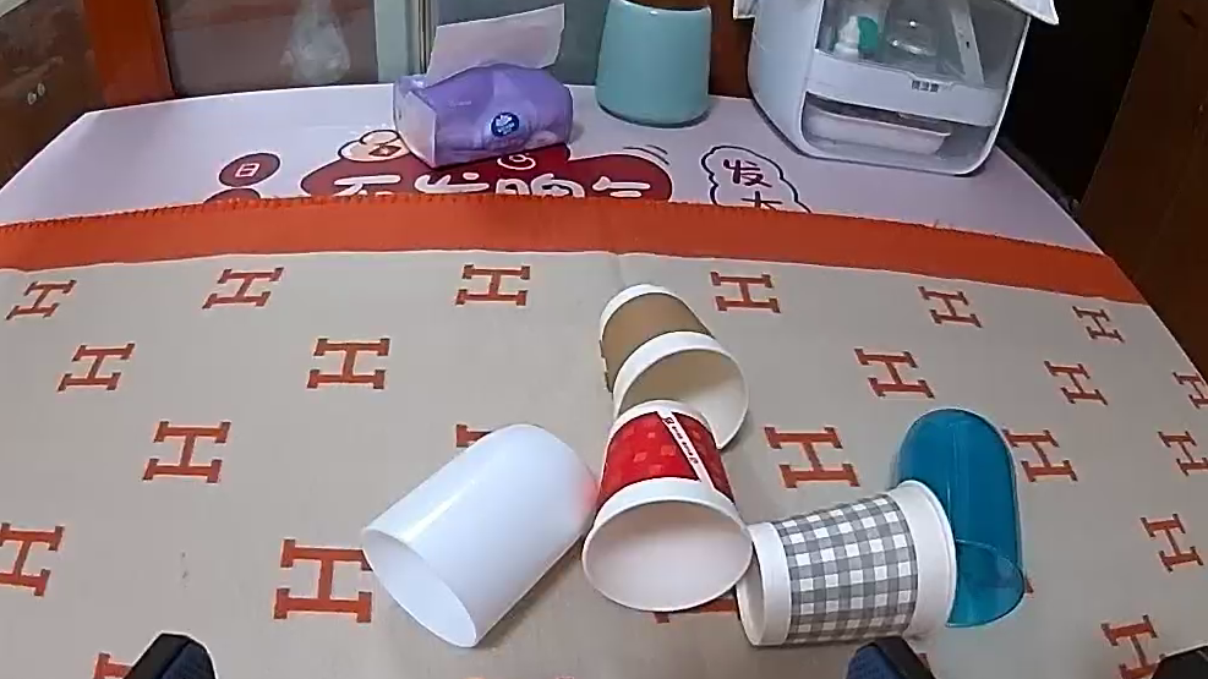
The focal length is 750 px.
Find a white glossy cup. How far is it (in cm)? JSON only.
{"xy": [487, 526], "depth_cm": 29.9}
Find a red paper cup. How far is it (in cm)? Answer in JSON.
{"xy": [663, 542], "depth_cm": 30.9}
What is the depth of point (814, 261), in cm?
53.0
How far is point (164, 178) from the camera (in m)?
0.603
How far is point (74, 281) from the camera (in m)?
0.491
